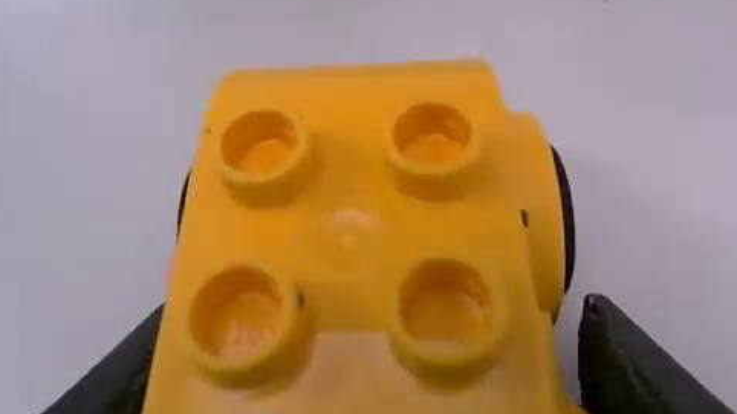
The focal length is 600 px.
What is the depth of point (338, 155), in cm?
7.3
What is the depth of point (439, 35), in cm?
14.8
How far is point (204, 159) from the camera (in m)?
0.07
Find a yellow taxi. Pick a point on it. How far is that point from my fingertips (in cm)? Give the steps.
Where the fingertips would meet: at (388, 338), depth ≈ 9.5 cm
Yellow taxi: at (352, 249), depth ≈ 6.7 cm
Forward = object depth − fingertip depth = 6.7 − 9.5 = -2.8 cm
Right of the fingertips ≈ -0.4 cm
Down from the fingertips ≈ -2.0 cm
Straight-line distance = √(forward² + right² + down²) = √((-2.8)² + (-0.4)² + (-2.0)²) = 3.5 cm
